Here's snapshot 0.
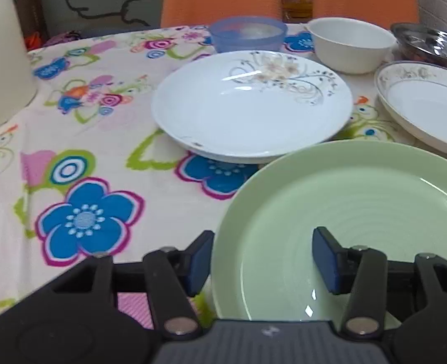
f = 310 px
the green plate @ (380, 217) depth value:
16.3 cm
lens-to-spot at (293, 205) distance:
17.0 cm
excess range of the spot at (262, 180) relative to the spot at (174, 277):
8.0 cm
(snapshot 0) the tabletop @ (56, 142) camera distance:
29.1 cm
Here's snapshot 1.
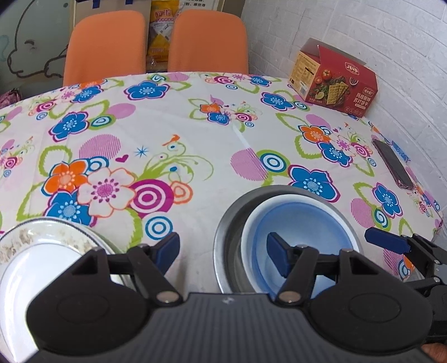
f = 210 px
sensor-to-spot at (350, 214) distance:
26.4 cm
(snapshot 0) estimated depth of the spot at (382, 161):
17.8 cm
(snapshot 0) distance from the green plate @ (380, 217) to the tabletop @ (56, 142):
30.4 cm
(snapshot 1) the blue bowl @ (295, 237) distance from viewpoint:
18.5 cm
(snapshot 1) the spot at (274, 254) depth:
12.8 cm
